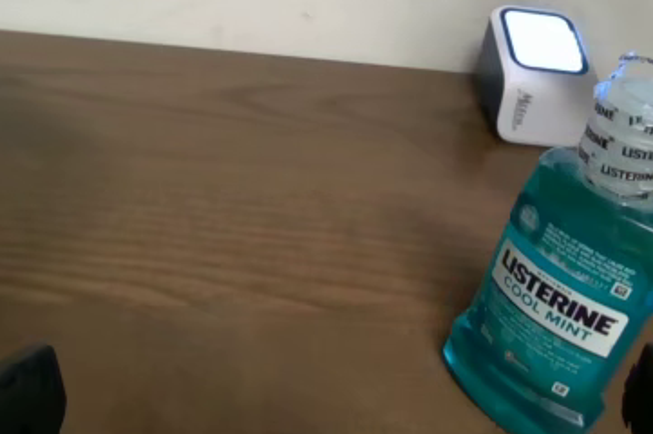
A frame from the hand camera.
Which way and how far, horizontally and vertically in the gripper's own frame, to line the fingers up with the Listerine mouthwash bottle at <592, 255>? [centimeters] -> 9.5 cm to the right, 5.3 cm down
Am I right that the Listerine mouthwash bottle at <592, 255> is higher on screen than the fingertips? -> yes
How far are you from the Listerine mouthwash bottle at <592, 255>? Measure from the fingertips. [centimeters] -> 15.6 cm
